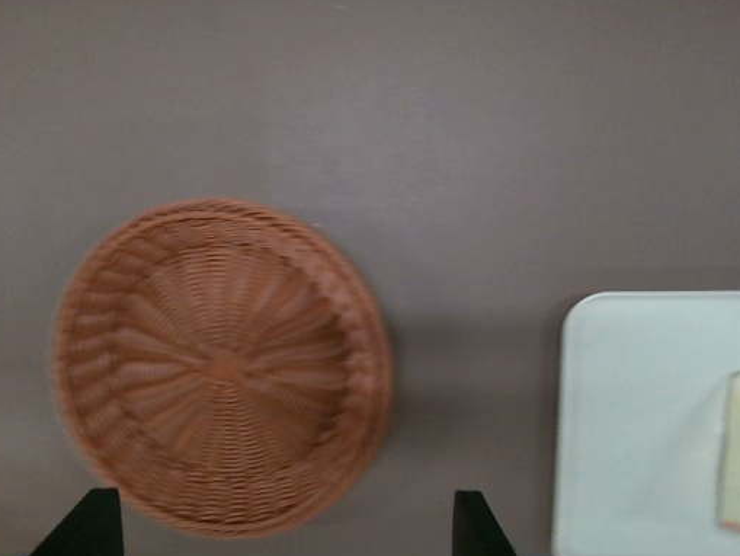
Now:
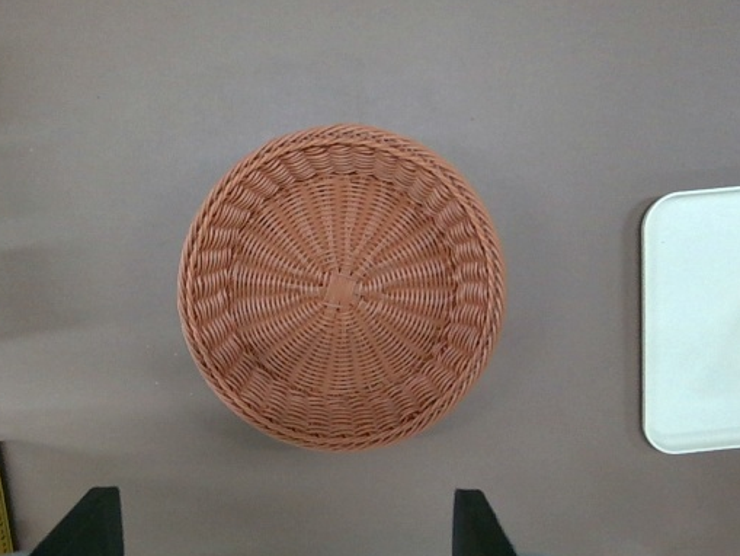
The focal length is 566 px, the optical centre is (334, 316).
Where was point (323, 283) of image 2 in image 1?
[209, 356]
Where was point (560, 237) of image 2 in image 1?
[472, 329]
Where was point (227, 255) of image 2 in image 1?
[111, 318]
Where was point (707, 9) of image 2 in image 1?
[651, 93]
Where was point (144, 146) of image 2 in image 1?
[43, 198]
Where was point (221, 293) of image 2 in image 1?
[104, 356]
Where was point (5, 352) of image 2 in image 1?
out of view
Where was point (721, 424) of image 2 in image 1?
[646, 552]
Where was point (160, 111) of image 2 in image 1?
[60, 164]
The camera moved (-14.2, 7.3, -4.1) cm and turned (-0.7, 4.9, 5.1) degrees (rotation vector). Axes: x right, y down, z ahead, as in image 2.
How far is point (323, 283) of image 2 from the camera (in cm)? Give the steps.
Same point in image 1: (209, 356)
Lens distortion: small
Corrected for the turn = (209, 356) rotated by (0.7, -4.9, -5.1) degrees = (161, 363)
Parallax in x = 161 - 323 = -162 px
Pixels from centre = 161 - 334 = -173 px
Depth = (focal length * move right - pixels from centre * move ahead) / parallax = (566 * (-14.2) - (-173) * (-4.1)) / (-162) = (-8037.2 - 709.3) / (-162) = -8746.5 / (-162) = 54.0 cm
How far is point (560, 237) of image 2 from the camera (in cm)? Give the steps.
Same point in image 1: (472, 329)
Lens distortion: small
Corrected for the turn = (472, 329) rotated by (0.7, -4.9, -5.1) degrees = (422, 312)
Parallax in x = 422 - 560 = -138 px
Pixels from centre = 422 - 334 = 88 px
Depth = (focal length * move right - pixels from centre * move ahead) / parallax = (566 * (-14.2) - 88 * (-4.1)) / (-138) = (-8037.2 - (-360.8)) / (-138) = -7676.4 / (-138) = 55.6 cm
